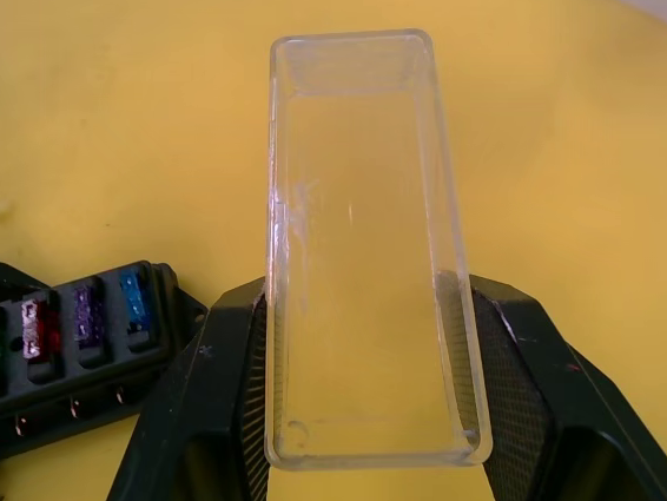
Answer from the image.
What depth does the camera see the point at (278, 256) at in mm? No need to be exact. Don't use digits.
ninety-five millimetres
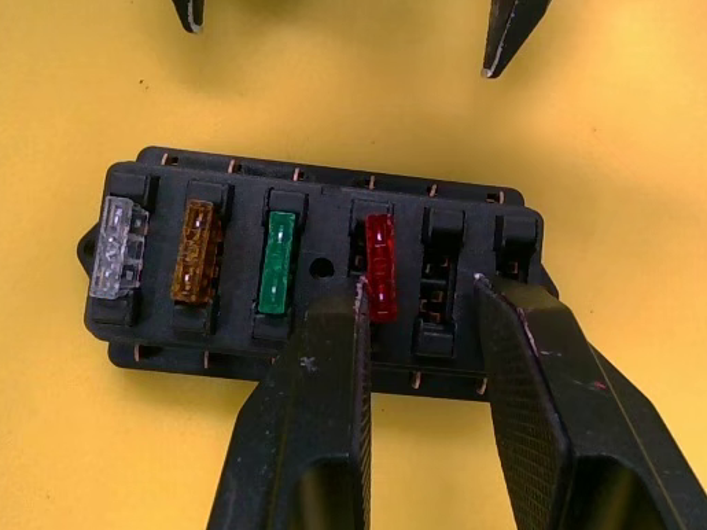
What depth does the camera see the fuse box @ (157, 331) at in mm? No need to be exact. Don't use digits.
one hundred five millimetres
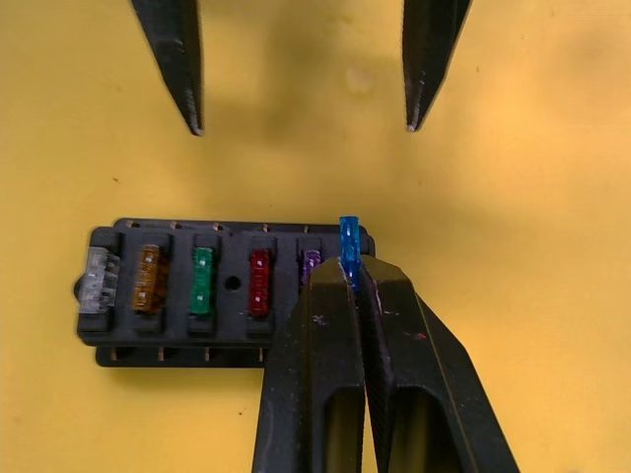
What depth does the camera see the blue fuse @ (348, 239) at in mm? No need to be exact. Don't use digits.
one hundred one millimetres
